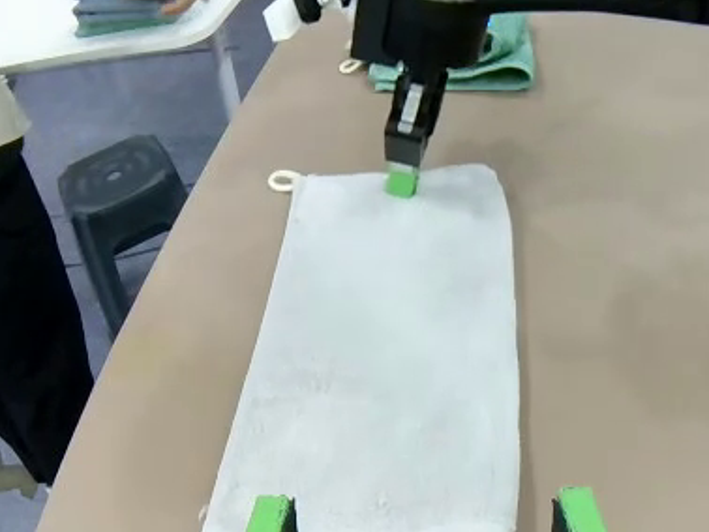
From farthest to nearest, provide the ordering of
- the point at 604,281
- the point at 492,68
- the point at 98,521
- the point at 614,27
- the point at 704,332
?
1. the point at 614,27
2. the point at 492,68
3. the point at 604,281
4. the point at 704,332
5. the point at 98,521

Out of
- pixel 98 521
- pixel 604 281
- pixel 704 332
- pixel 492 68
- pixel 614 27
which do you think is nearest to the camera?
pixel 98 521

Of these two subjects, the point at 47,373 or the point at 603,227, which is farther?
the point at 47,373

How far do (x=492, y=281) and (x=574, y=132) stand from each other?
225mm

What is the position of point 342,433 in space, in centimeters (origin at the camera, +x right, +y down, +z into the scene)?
(-0.8, 10.2, 40.9)

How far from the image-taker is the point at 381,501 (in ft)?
1.225

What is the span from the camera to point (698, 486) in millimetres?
351

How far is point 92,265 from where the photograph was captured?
4.933 feet

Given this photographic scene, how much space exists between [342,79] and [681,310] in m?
0.449

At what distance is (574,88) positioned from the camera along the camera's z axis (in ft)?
2.240

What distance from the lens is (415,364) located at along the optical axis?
441 millimetres

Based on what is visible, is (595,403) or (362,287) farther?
(362,287)

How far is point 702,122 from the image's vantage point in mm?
624

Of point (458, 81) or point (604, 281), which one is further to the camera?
point (458, 81)

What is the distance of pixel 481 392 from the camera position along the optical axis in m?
0.418

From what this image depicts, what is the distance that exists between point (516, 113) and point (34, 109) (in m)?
2.808

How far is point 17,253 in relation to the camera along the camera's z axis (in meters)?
0.739

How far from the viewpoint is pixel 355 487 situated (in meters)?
0.380

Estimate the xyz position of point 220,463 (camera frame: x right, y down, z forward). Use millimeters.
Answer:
(-85, 120, 404)

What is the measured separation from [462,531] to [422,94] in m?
0.290

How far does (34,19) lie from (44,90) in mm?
2162

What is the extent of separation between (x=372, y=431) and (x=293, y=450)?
0.050 meters

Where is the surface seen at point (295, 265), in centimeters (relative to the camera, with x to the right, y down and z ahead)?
(-4.6, -0.1, 52.4)
